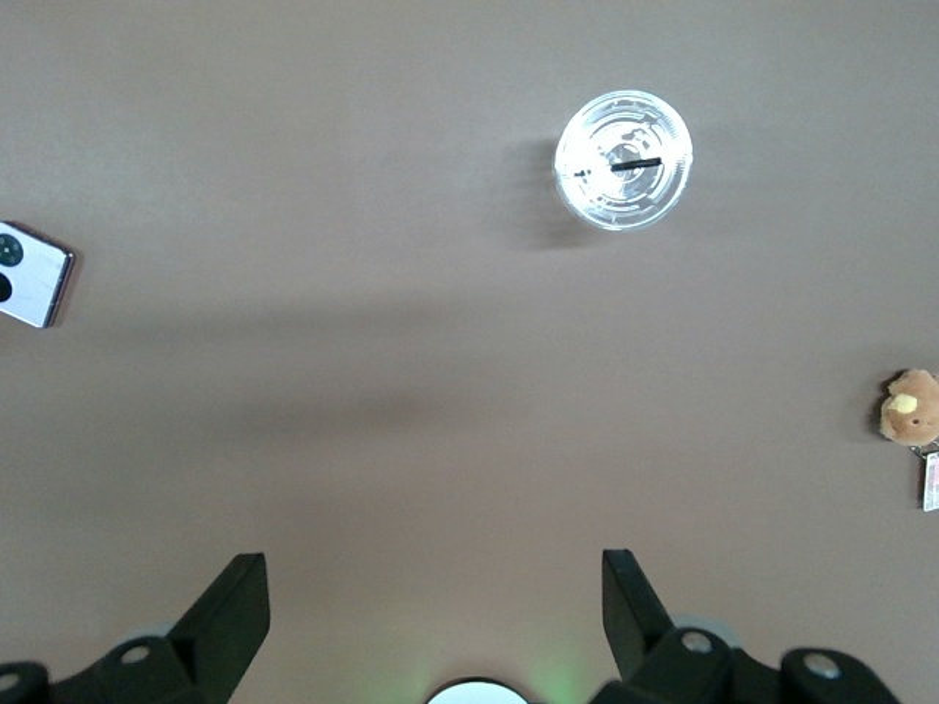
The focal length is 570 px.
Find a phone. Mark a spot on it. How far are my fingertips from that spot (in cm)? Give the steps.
Where the fingertips would meet: pixel (435, 561), depth ≈ 16.4 cm
Phone: pixel (34, 263), depth ≈ 56.0 cm
Forward = object depth − fingertip depth = 56.0 − 16.4 = 39.6 cm
Right of the fingertips ≈ -42.6 cm
Down from the fingertips ≈ -15.1 cm
Total distance = √(forward² + right² + down²) = √(39.6² + (-42.6)² + (-15.1)²) = 60.1 cm
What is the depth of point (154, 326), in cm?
58.5
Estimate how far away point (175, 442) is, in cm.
61.5
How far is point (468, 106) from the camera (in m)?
0.528
